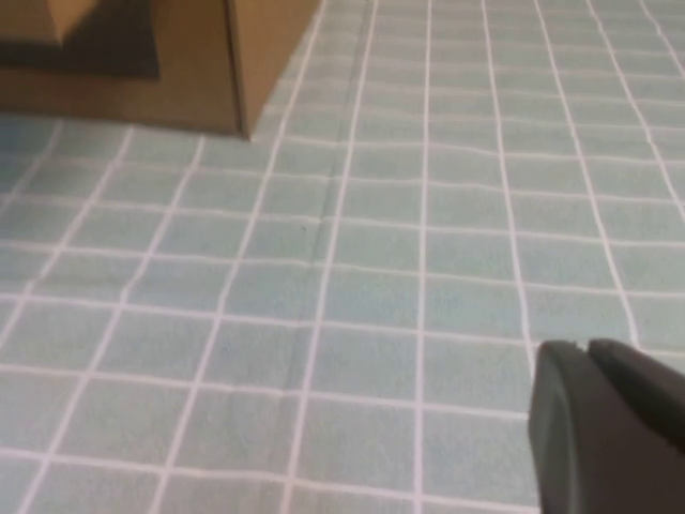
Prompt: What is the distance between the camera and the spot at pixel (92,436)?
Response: ~27.3 cm

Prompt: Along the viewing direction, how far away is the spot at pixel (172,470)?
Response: ~26.1 cm

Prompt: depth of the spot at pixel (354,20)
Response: ~59.7 cm

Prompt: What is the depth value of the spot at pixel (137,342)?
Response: ~31.1 cm

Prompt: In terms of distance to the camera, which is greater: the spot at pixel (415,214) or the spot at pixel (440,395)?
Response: the spot at pixel (415,214)

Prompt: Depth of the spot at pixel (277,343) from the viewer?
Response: ~31.0 cm

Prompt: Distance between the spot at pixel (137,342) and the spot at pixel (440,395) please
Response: ~14.5 cm

